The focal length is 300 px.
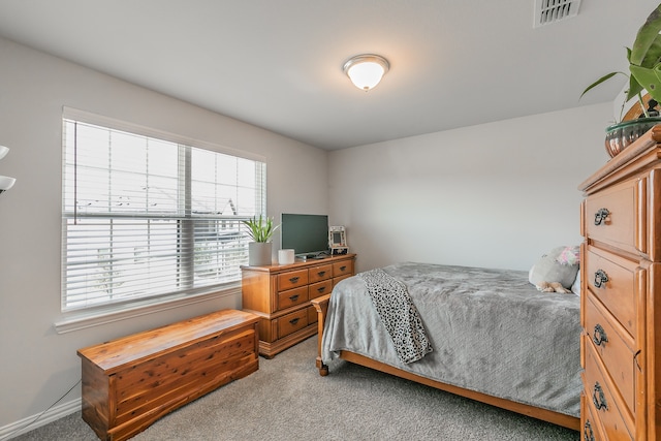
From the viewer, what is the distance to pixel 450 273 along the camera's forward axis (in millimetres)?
3025

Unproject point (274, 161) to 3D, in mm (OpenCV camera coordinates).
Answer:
(-727, -760, 3838)

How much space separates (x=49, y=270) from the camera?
204 centimetres

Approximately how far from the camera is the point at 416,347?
2092 mm

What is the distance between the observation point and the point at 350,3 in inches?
63.3

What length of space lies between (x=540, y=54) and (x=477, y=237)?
6.82 ft

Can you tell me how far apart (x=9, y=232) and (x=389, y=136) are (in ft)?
12.5

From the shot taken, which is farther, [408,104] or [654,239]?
[408,104]

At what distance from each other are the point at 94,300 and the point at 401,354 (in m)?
2.33

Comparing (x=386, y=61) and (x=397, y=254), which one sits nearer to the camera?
(x=386, y=61)

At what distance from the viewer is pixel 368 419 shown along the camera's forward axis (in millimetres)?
1964

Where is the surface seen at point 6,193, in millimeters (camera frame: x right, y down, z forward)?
(-2058, -171, 1889)

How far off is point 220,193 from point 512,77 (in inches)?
115

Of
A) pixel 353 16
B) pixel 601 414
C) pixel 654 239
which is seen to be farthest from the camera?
pixel 353 16

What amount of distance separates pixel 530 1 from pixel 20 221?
131 inches

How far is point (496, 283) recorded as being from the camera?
98.3 inches

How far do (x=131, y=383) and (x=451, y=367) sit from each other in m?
2.09

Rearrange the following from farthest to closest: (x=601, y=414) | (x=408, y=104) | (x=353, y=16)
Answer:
(x=408, y=104), (x=353, y=16), (x=601, y=414)

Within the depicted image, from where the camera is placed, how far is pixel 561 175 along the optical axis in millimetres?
3166

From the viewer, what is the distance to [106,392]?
1786 millimetres

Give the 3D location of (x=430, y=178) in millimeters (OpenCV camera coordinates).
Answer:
(1323, -562, 3945)

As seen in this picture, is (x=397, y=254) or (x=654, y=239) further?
(x=397, y=254)

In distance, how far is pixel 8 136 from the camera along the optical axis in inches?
74.8
